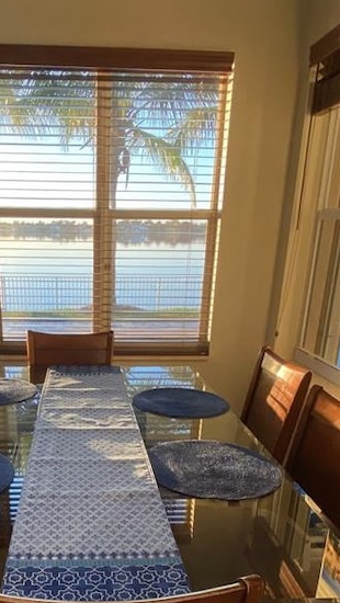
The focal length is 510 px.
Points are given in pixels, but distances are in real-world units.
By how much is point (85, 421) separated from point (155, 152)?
5.56ft

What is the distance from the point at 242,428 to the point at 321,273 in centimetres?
128

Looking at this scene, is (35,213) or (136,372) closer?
(136,372)

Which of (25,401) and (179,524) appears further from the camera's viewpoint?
(25,401)

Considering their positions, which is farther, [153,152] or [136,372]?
[153,152]

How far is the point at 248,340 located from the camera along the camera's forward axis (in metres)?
2.99

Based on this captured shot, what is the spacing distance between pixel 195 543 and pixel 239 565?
110mm

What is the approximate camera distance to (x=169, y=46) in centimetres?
277

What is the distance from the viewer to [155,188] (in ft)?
9.46

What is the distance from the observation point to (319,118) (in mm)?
2757

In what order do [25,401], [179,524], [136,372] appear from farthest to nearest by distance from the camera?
[136,372]
[25,401]
[179,524]

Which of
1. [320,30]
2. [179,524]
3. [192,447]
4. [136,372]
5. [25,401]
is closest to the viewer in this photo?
[179,524]

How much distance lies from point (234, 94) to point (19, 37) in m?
1.06

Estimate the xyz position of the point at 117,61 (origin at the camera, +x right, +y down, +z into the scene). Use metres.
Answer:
(-0.27, -1.09, 2.71)

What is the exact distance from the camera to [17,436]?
59.6 inches

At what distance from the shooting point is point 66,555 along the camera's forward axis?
0.90 m

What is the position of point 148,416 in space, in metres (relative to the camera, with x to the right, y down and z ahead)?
(-0.08, 0.41, 1.75)

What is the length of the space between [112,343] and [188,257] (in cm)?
73

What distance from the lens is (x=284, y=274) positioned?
2860mm

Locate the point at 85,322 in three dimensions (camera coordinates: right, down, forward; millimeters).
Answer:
(-488, 137, 2886)

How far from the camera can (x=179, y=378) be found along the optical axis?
2.24m

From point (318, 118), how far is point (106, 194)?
1.06 metres

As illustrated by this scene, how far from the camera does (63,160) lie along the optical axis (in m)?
2.78
